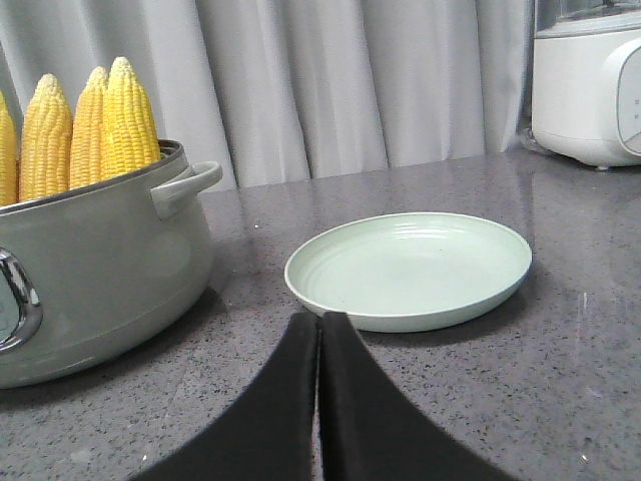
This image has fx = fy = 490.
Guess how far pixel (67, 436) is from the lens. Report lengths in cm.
30.5 cm.
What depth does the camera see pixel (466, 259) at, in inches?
17.0 in.
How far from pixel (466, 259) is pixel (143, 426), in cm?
28.2 cm.
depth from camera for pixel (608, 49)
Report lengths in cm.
55.9 cm.
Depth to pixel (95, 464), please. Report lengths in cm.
28.0 cm.
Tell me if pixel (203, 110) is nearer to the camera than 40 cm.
No.
